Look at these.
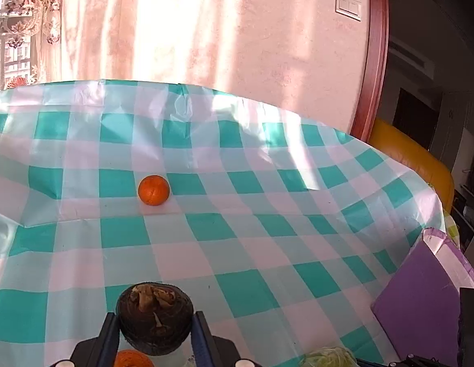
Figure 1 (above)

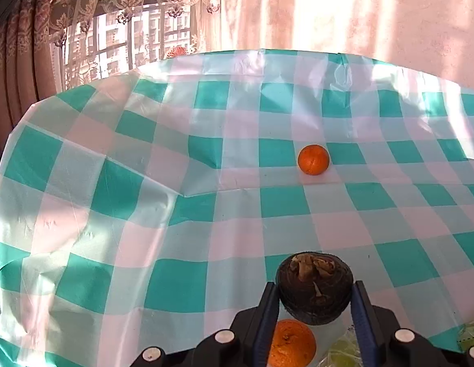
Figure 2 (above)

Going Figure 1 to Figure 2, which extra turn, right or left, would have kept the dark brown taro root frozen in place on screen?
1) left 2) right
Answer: 2) right
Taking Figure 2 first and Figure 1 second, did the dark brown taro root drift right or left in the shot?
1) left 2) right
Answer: 1) left
